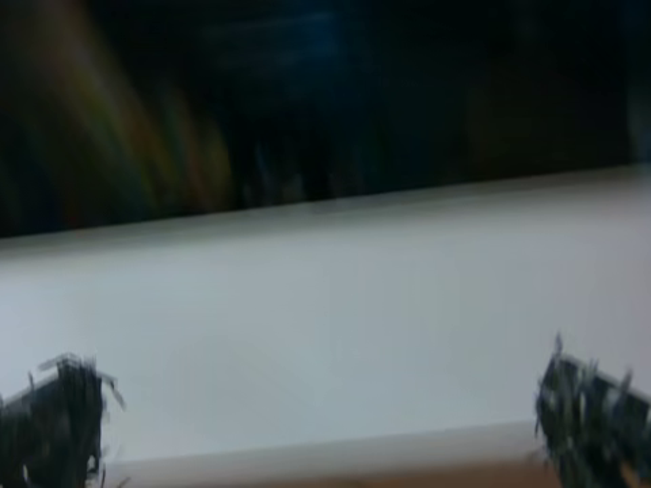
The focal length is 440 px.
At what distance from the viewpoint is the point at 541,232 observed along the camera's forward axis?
53.3 centimetres

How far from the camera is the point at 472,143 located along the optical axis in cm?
53.6

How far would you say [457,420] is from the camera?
1.790 feet

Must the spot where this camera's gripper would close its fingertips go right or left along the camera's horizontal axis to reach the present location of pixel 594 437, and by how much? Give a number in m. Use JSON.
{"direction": "right", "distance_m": 0.047}

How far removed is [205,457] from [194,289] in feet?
0.70

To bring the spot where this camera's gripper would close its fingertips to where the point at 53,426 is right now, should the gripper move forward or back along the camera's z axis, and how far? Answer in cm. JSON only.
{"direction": "back", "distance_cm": 1.7}

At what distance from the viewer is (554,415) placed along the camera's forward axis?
0.09 metres

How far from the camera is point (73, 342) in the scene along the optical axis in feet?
1.78

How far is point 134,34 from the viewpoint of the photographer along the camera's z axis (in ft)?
1.69

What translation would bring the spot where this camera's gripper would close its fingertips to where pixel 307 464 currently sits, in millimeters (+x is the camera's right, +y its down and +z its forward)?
(-20, 242, 455)

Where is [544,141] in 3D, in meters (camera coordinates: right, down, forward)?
(0.264, -0.124, 0.536)

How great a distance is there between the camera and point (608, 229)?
1.745ft

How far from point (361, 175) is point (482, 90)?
17.6cm

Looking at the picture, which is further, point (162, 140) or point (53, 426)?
point (162, 140)

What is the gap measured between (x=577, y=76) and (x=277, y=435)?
0.57 meters

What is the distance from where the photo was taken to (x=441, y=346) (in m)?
0.54

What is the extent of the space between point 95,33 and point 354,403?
0.55 m

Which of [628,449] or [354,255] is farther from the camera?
[354,255]

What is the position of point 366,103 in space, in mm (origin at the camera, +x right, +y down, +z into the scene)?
(50, -169, 531)

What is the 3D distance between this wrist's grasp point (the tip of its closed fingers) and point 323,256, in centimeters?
44.1

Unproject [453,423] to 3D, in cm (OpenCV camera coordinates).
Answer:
(15.8, 22.1, 54.6)

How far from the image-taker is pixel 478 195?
53.1 centimetres

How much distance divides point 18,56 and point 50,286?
28.5 centimetres

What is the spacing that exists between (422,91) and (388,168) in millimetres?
100

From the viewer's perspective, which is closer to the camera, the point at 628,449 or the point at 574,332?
the point at 628,449
